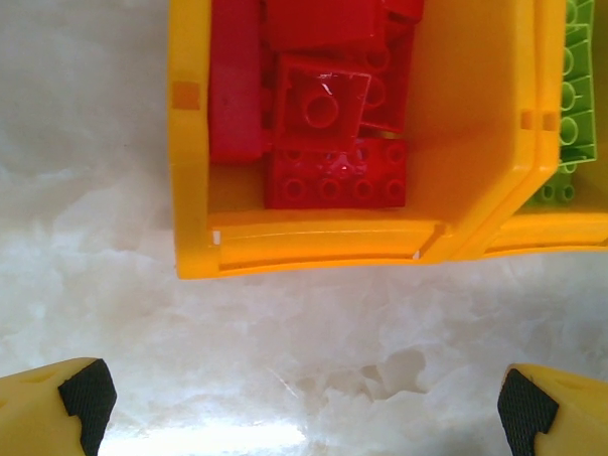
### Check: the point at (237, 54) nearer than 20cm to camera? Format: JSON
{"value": true}

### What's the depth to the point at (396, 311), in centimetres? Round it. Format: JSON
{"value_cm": 22}

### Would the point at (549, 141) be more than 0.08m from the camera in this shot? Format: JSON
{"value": true}

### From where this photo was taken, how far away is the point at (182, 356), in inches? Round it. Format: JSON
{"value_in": 7}

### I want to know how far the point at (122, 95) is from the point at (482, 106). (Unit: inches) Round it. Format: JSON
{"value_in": 6}

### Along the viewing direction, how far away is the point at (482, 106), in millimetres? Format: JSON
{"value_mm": 156}

